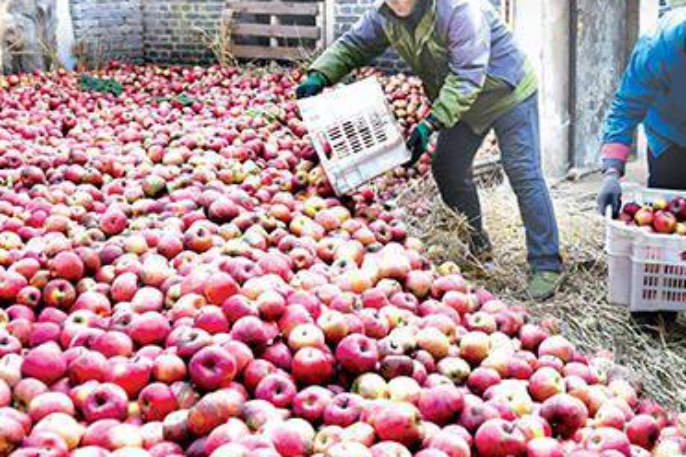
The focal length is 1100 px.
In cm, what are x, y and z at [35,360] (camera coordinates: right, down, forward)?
(-77, 33, 295)

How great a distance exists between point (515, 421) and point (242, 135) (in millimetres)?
4483

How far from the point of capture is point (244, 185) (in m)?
5.37

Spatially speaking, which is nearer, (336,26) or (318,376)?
(318,376)

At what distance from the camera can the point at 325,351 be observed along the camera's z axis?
296cm

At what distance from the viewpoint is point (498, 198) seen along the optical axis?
8.12 m

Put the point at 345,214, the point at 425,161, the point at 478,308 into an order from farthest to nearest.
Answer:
the point at 425,161
the point at 345,214
the point at 478,308

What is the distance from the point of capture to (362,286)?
3.74 m

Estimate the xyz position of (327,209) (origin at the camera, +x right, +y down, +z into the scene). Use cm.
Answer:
(-7, -9, 499)

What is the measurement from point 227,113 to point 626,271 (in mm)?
4564

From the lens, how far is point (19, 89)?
10.2 m

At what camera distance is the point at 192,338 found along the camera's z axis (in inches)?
117

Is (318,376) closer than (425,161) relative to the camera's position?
Yes

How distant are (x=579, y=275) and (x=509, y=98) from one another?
1.21 meters

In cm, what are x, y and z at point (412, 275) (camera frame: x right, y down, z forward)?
(25, 17, 389)

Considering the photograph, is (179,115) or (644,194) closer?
(644,194)

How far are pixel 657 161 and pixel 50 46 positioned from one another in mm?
8486

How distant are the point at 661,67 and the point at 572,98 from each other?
183 inches

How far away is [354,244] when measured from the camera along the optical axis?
435 centimetres

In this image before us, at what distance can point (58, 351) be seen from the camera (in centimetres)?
300

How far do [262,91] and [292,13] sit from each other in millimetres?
1788

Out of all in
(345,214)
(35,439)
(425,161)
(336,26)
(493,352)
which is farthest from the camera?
(336,26)

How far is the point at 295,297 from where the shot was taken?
331 centimetres
